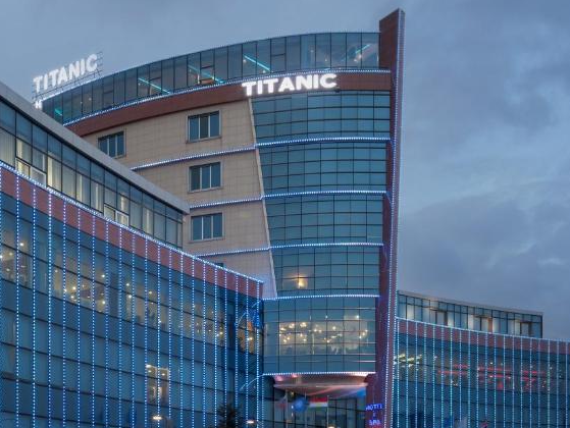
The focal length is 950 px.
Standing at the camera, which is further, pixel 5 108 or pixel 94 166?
pixel 94 166

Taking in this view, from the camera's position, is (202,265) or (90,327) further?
(202,265)

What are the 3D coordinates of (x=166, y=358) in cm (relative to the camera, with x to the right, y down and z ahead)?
(-872, 1065, 6937)

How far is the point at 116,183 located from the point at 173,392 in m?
16.2

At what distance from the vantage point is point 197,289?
244 feet

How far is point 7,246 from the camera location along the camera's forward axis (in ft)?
166

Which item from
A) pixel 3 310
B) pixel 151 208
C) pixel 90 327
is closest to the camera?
pixel 3 310

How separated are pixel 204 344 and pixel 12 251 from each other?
2663 cm

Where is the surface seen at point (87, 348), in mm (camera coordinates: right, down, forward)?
(-12438, 8451, 58801)

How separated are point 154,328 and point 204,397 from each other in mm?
9220

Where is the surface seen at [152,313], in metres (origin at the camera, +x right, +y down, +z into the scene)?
(-9.53, 7.16, 67.64)

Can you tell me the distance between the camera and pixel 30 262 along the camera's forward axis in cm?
5286

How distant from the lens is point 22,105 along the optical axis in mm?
54506

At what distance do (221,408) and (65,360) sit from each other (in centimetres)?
1081

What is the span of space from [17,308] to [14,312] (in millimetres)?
409

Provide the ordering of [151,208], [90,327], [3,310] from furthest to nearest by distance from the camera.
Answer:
[151,208], [90,327], [3,310]

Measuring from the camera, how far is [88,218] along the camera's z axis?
196 ft

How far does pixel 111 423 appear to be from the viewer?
200ft

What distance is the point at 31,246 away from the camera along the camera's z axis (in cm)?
5312

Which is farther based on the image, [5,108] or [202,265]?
[202,265]

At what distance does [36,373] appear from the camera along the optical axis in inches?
2080

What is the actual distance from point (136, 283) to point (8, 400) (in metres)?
17.2

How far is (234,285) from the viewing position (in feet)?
262
